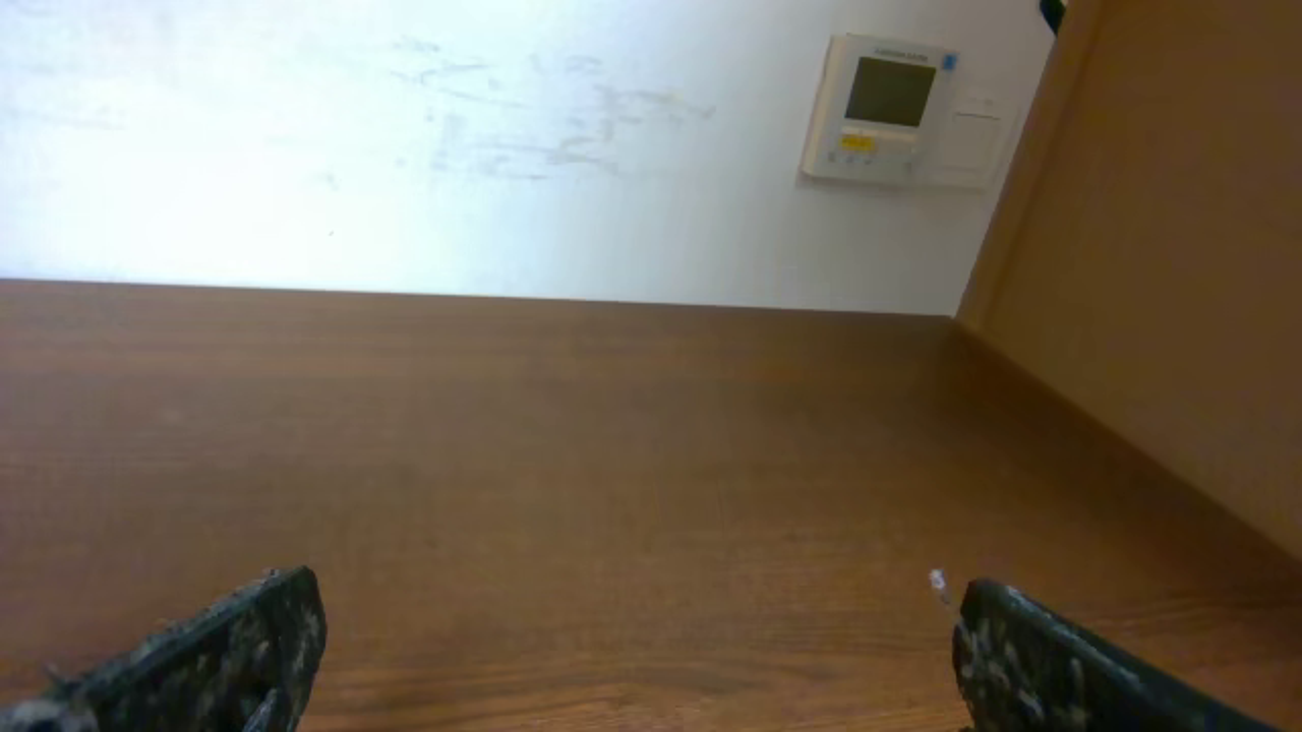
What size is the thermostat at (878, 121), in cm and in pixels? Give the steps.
Real size ≈ 12.7 cm
Edge pixels: (866, 182), (894, 41)
Size in pixels = √((894 - 866)² + (182 - 41)²) = 144 px
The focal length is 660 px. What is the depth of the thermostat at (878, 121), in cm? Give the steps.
Distance from the camera = focal length · real size / size in pixels = 660 · 12.7 / 144 = 58.2 cm
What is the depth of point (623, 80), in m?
0.55
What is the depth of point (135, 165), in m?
0.50
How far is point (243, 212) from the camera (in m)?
0.53
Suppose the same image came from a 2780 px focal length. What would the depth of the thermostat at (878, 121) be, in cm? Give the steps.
Distance from the camera = focal length · real size / size in pixels = 2780 · 12.7 / 144 = 245.2 cm
